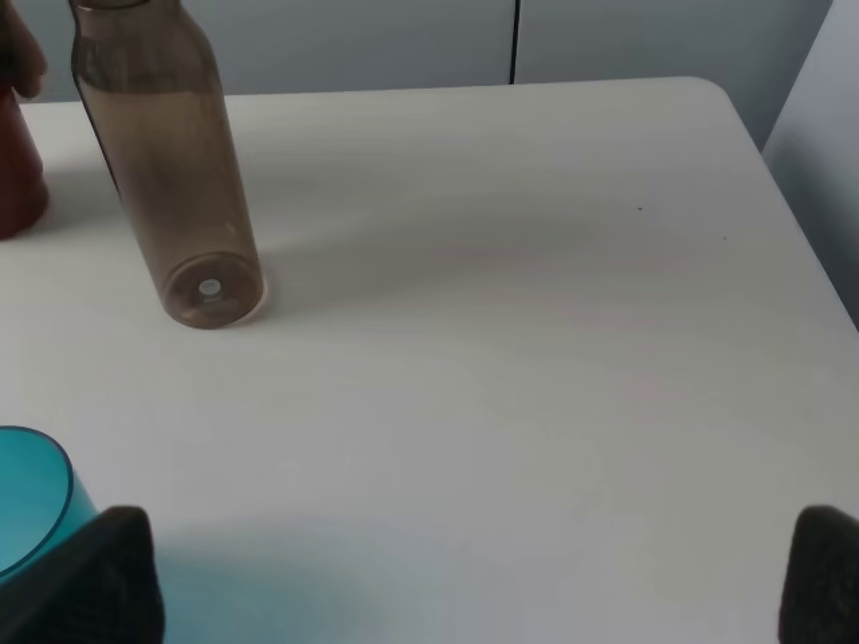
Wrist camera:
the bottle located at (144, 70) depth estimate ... 341 mm
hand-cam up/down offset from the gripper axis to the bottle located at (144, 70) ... up: 39 mm
